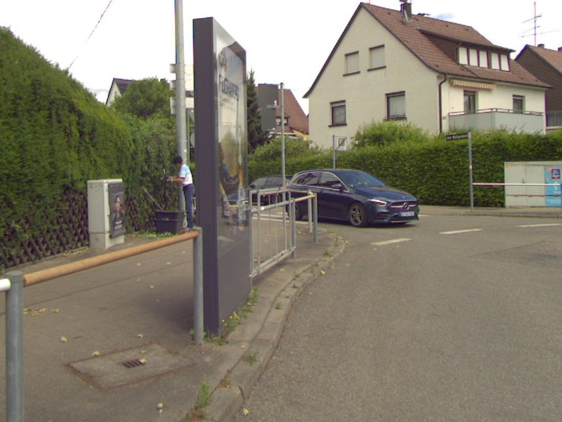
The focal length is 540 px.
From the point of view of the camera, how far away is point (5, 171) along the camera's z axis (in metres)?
6.12

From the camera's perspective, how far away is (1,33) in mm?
6359

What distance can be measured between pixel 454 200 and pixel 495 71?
42.1 ft

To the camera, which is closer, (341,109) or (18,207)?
(18,207)

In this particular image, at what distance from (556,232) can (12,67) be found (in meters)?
11.8

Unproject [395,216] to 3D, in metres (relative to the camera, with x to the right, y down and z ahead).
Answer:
(2.85, 0.10, 14.61)

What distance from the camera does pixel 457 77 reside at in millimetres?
29642

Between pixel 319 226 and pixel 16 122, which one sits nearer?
pixel 16 122

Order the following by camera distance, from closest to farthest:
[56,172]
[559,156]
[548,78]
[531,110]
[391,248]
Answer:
[56,172] < [391,248] < [559,156] < [531,110] < [548,78]

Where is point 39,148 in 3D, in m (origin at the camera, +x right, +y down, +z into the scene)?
(-3.20, -0.78, 6.73)

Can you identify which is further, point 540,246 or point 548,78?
point 548,78

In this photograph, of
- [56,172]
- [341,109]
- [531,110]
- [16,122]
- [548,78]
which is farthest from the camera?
[548,78]

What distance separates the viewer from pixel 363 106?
108 feet

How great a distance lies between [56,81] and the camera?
7106 mm

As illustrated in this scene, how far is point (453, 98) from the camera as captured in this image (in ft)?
97.4

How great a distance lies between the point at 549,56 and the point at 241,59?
41.9 metres

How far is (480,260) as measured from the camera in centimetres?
926

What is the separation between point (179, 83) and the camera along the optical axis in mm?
64083

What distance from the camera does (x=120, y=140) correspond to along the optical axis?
9487 mm

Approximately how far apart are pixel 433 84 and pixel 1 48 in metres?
26.2

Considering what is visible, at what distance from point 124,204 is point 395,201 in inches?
308

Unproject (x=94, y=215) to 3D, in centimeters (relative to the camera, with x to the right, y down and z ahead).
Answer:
(-314, 10, 879)

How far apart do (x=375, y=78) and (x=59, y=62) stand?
25530mm
